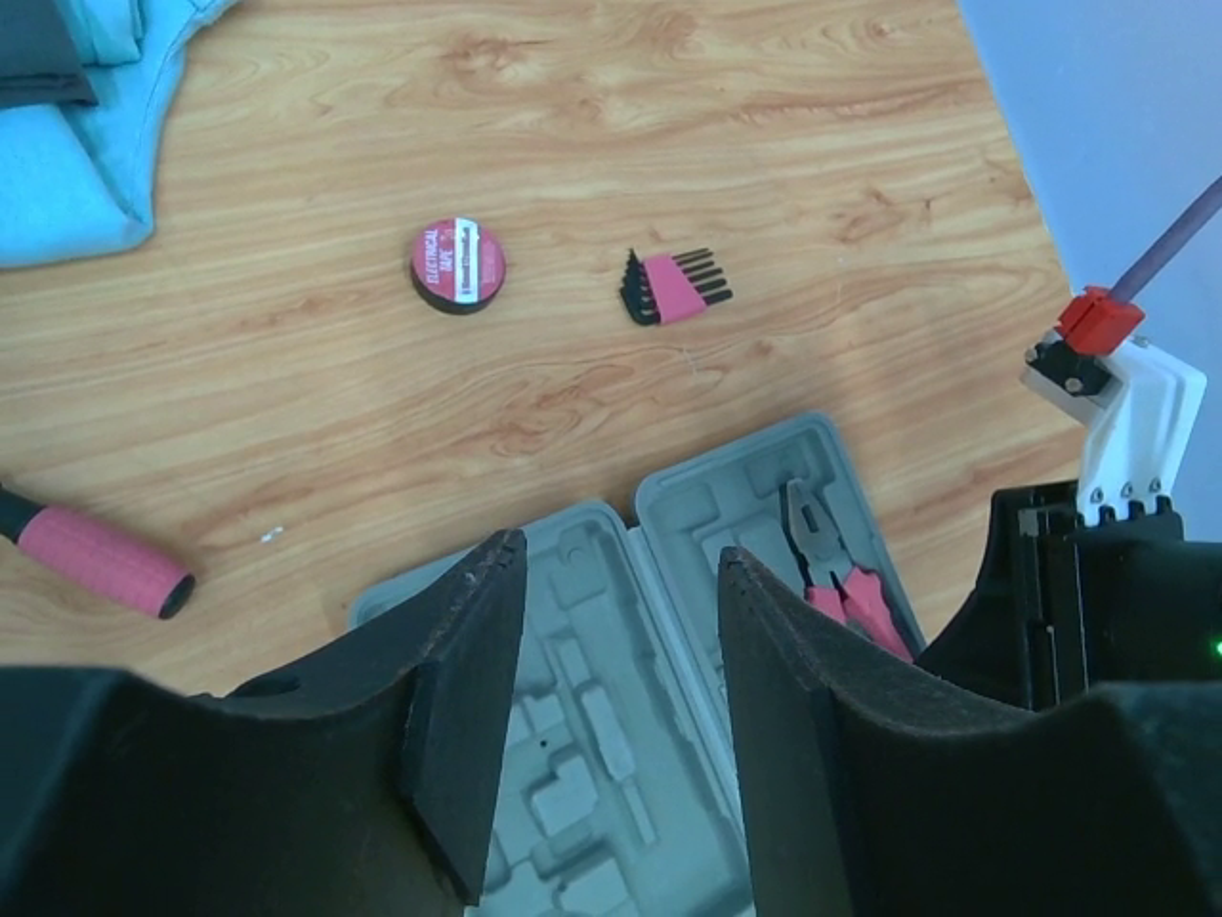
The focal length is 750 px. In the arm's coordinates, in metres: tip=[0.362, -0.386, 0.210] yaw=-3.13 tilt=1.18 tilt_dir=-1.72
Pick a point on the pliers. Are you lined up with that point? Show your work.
Pliers: pixel (842, 591)
Going straight down, the gripper lands at: (461, 616)
Offset right in the image ≈ 0.182 m
Offset up in the image ≈ 0.020 m
Image right, in the arm's axes = (cos(yaw), sin(yaw)) = (cos(-3.13), sin(-3.13)) = (-1.000, -0.012)
Image up, in the arm's axes = (-sin(yaw), cos(yaw)) = (0.012, -1.000)
Move = offset right * image right + offset up * image up = 0.182 * (-1.000, -0.012) + 0.020 * (0.012, -1.000) = (-0.182, -0.022) m
Goal = tip + move = (0.362, -0.386) + (-0.182, -0.022) = (0.180, -0.408) m
Length of the move = sqrt((-0.182)^2 + (-0.022)^2) = 0.183 m
Lined up (within 0.02 m)? 0.183 >= 0.02, so no
